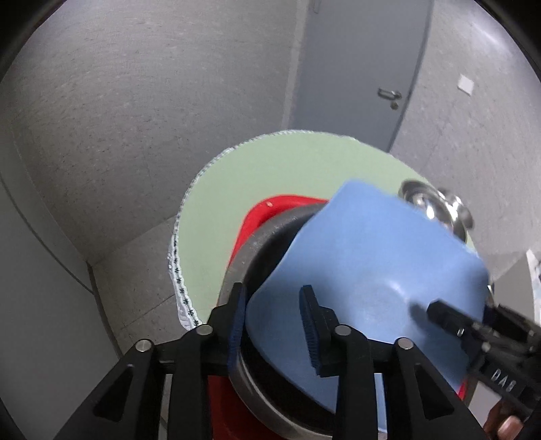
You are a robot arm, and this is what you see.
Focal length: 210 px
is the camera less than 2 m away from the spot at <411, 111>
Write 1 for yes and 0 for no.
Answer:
1
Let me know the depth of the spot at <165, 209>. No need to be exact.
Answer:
1.5 m
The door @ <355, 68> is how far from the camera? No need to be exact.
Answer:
1.1 m
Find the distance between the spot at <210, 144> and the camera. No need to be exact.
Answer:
1.4 m
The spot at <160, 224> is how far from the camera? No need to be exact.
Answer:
1.5 m
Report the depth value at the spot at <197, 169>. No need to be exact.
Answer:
1.5 m
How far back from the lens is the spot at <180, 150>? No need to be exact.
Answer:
1.3 m
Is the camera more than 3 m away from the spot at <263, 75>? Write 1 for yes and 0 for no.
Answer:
0
